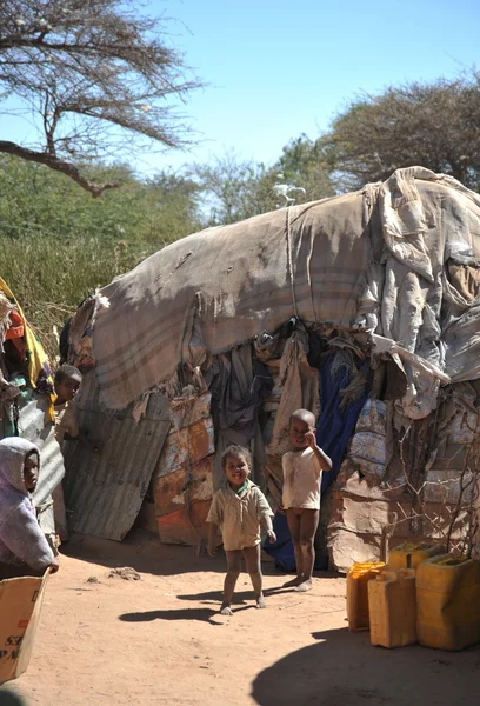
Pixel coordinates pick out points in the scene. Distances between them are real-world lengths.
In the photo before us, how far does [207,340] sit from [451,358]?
211cm

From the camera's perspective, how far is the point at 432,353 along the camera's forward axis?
336 inches

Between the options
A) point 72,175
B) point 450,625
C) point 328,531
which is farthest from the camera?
point 72,175

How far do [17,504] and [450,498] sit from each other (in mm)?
4214

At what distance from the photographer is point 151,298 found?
9719mm

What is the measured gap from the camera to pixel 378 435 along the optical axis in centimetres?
866

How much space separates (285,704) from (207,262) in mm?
5149

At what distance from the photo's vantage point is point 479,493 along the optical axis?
6.09 metres

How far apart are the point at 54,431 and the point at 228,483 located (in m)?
2.39

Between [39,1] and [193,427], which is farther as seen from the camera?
[39,1]

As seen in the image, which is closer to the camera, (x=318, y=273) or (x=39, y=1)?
(x=318, y=273)

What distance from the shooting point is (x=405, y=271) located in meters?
8.76

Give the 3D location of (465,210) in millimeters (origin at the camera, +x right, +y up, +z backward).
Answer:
(1908, 1210, -9062)

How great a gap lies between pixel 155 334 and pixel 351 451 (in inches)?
83.0

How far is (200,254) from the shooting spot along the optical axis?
32.1 ft

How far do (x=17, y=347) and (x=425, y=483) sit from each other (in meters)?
3.28

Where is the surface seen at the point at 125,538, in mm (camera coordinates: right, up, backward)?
(-1010, -1631, -9422)

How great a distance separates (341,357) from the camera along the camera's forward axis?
898cm

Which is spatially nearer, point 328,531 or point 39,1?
point 328,531

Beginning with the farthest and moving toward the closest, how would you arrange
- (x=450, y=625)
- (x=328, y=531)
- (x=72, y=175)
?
1. (x=72, y=175)
2. (x=328, y=531)
3. (x=450, y=625)

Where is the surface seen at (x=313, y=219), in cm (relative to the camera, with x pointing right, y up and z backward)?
(64, 117, -934)

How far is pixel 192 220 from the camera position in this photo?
24.3 m

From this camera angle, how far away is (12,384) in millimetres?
7957
